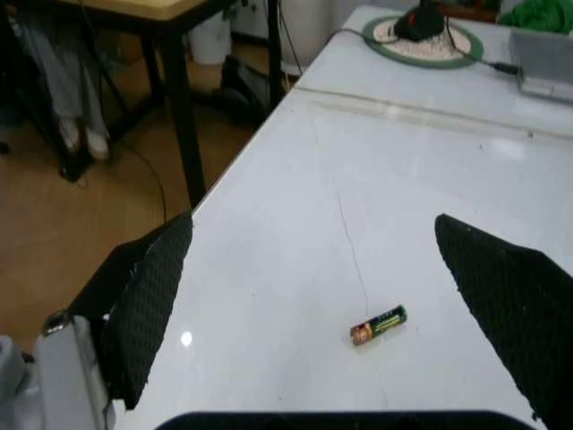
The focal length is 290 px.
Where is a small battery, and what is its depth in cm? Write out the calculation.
Position in the image: (363, 333)
Edge pixels: (352, 338), (406, 313)
Size in pixels = sqrt((406 - 352)^2 + (338 - 313)^2) = 60 px
Real size: about 4.3 cm
Depth = focal length * real size / size in pixels = 290 * 4.3 / 60 = 20.8 cm
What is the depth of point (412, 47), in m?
0.49
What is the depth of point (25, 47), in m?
1.22
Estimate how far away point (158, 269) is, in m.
0.09
